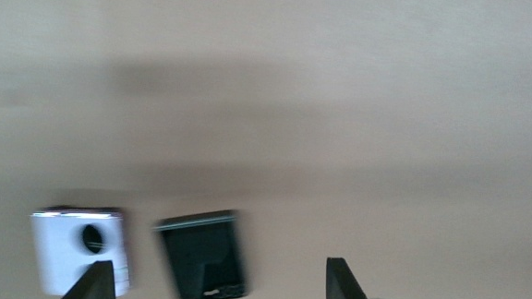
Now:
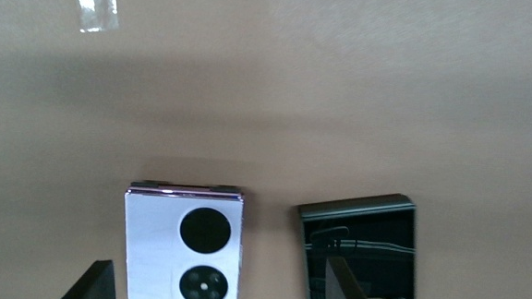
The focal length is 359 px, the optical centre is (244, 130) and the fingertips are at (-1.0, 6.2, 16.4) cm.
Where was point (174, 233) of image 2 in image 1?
[70, 242]
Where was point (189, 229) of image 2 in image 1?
[81, 238]
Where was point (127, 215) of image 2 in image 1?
[34, 229]
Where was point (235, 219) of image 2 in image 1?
[112, 230]
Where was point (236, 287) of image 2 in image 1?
[121, 277]
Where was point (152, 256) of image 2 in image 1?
[57, 257]
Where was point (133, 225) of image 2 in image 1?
[39, 237]
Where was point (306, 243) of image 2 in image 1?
[166, 246]
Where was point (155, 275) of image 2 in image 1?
[60, 271]
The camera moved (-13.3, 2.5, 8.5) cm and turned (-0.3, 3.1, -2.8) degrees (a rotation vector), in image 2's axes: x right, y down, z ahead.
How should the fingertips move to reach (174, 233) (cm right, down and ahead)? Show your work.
Match in image 1: (70, 242)
Lens distortion: small
With the camera's turn undone = (70, 242) rotated by (0.3, -3.1, 2.8) degrees = (40, 234)
Parallax in x = 40 − 174 = -134 px
Pixels from centre = 40 − 244 = -204 px
Depth = (focal length × move right − pixels from centre × move ahead) ÷ parallax = (359 × (-13.3) − (-204) × 8.5) ÷ (-134) = (-4774.7 − (-1734)) ÷ (-134) = -3040.7 ÷ (-134) = 22.7 cm
Right of the camera = (x − centre x) × depth ÷ focal length = (174 − 244) × 22.7 ÷ 359 = -4.4 cm
Down from the camera = (y − centre y) × depth ÷ focal length = (233 − 130) × 22.7 ÷ 359 = 6.5 cm
From the fingertips = (right, down, depth) − fingertips = (-4.4, 6.5, 22.7) − (-1.0, 6.2, 16.4) = (-3.4, 0.3, 6.3) cm
Between the fingers? no
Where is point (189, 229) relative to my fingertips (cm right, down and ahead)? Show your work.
Match in image 1: (81, 238)
Lens distortion: small
With the camera's turn undone = (81, 238) rotated by (0.3, -3.1, 2.8) degrees = (52, 230)
Parallax in x = 52 − 189 = -137 px
Pixels from centre = 52 − 244 = -192 px
Depth = (focal length × move right − pixels from centre × move ahead) ÷ parallax = (359 × (-13.3) − (-192) × 8.5) ÷ (-137) = (-4774.7 − (-1632)) ÷ (-137) = -3142.7 ÷ (-137) = 22.9 cm
Right of the camera = (x − centre x) × depth ÷ focal length = (189 − 244) × 22.9 ÷ 359 = -3.5 cm
Down from the camera = (y − centre y) × depth ÷ focal length = (229 − 130) × 22.9 ÷ 359 = 6.3 cm
From the fingertips = (right, down, depth) − fingertips = (-3.5, 6.3, 22.9) − (-1.0, 6.2, 16.4) = (-2.5, 0.1, 6.5) cm
Between the fingers? no
